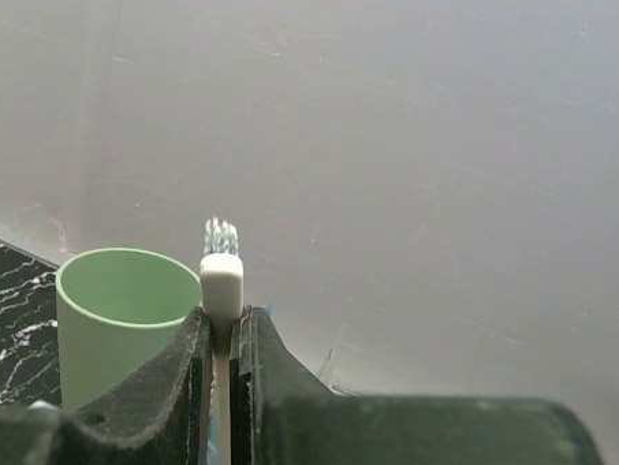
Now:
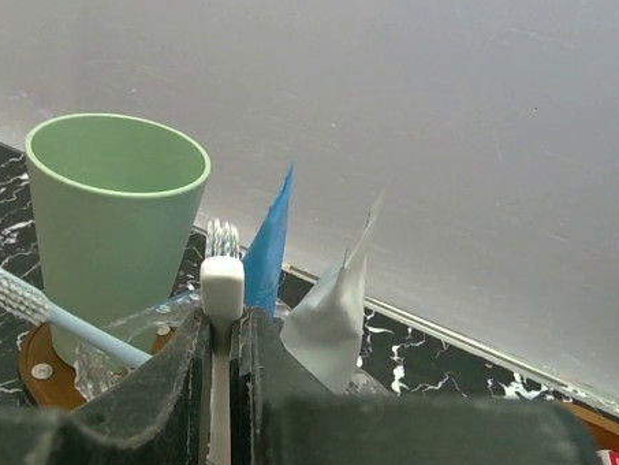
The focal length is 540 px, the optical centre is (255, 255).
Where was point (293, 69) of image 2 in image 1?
[277, 192]
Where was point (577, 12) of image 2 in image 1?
[510, 155]
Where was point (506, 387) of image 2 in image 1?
out of view
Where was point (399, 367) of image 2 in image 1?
hidden
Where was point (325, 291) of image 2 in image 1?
hidden
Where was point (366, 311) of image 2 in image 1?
hidden
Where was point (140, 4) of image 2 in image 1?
[145, 135]
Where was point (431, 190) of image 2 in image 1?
[399, 297]
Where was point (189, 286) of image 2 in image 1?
hidden
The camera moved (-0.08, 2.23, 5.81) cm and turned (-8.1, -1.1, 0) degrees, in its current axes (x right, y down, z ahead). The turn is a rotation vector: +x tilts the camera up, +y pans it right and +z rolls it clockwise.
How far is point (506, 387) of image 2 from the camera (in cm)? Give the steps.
Match in image 1: out of view, so can't triangulate
Depth by eye ≈ 41.8 cm
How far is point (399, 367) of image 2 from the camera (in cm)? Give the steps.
Match in image 1: hidden, so can't triangulate
Depth by eye ≈ 41.1 cm
